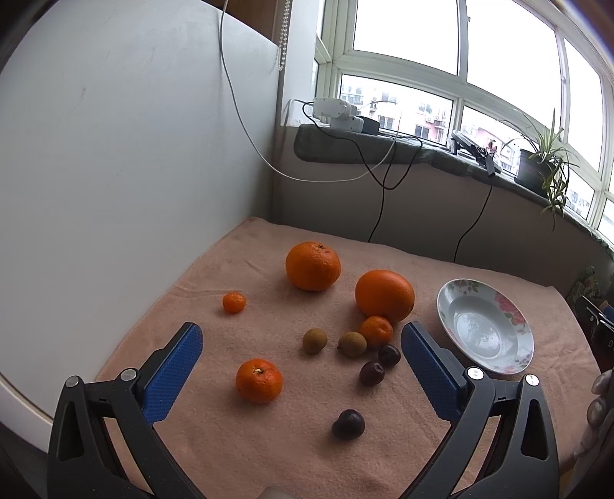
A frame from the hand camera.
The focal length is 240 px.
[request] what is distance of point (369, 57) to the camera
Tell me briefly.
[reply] Somewhere near 88.0 cm.
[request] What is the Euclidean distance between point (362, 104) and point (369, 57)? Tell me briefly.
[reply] approx 29.6 cm
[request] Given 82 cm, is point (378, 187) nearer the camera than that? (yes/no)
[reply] yes
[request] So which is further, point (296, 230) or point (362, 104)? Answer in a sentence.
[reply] Point (362, 104) is more distant.
